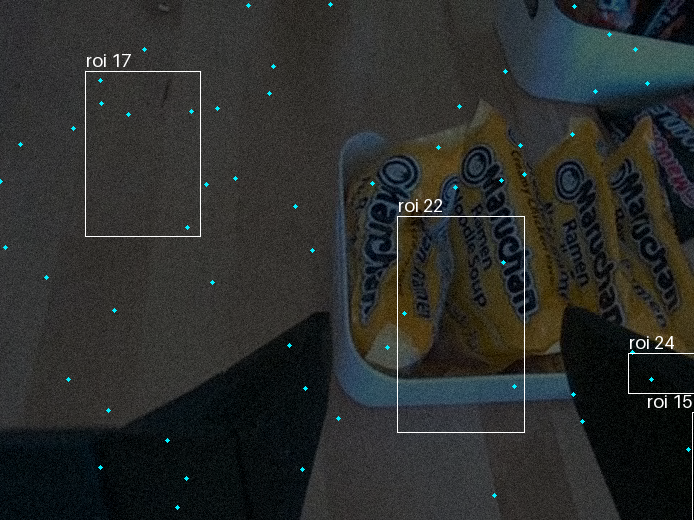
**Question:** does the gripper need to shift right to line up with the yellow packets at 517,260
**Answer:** yes

